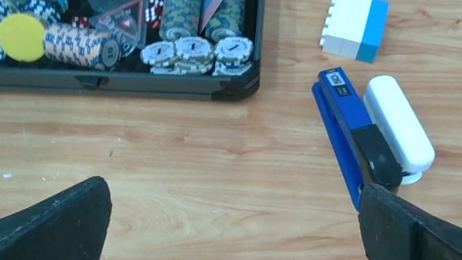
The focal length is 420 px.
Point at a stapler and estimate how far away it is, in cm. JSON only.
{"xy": [383, 150], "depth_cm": 36.0}
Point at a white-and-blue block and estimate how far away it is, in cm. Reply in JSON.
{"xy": [357, 13], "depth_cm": 45.9}
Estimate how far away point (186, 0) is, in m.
0.44
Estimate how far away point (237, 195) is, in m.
0.41
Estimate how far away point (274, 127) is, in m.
0.44
